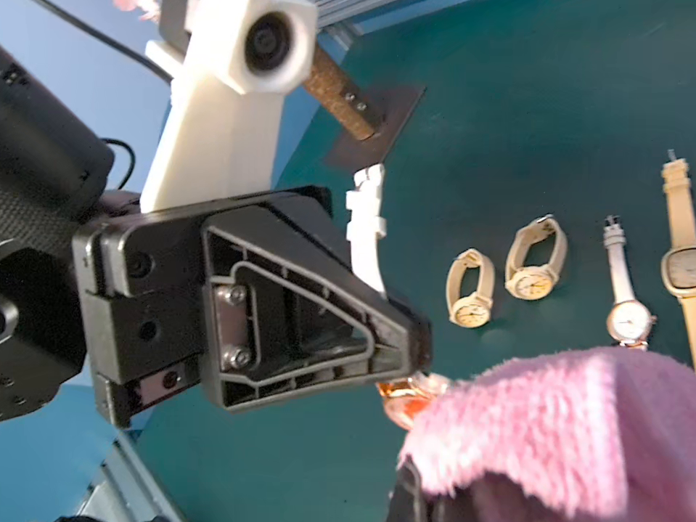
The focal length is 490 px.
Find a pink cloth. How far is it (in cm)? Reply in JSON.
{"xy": [591, 448], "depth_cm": 8.4}
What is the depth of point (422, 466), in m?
0.089
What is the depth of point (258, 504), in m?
0.488
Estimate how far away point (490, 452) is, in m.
0.087
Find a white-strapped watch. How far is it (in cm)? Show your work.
Pixel: (533, 282)
Endpoints: (522, 298), (550, 215)
Apparent size = sqrt((550 - 522)^2 + (298 - 215)^2) = 88 px
True size ≈ 7.5 cm
Depth = focal length * true size / apparent size = 490 * 7.5 / 88 = 41.8 cm
